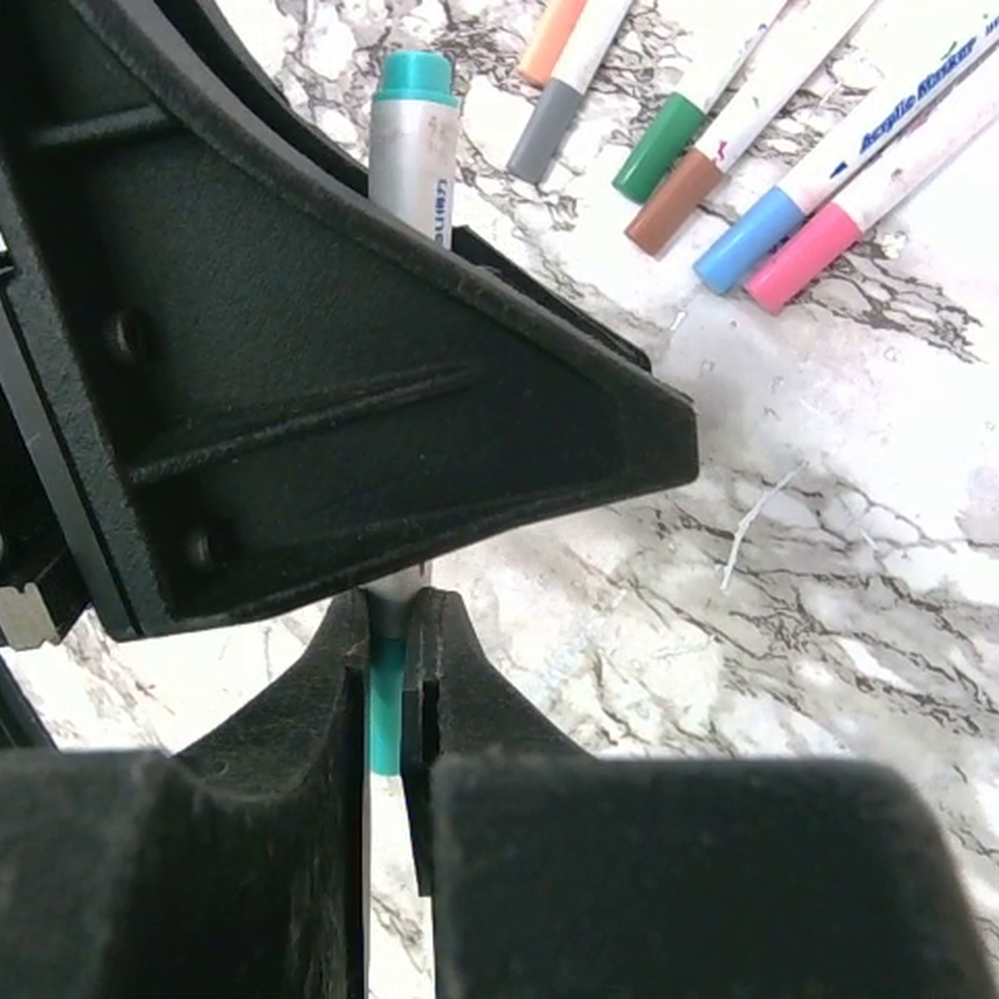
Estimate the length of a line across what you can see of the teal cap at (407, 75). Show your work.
Physical span ≈ 1.0 cm
Edge pixels: (381, 73), (452, 79)
Apparent span = √((452 - 381)² + (79 - 73)²) = 71 px
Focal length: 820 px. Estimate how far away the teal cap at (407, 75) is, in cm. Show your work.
Distance = focal length × physical span / apparent span = 820 × 1.0 / 71 = 11.5 cm
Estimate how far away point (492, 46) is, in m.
0.283
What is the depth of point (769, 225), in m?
0.224
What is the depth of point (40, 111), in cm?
8.9
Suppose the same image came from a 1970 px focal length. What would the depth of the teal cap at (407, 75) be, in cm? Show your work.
Distance = focal length × physical span / apparent span = 1970 × 1.0 / 71 = 27.7 cm
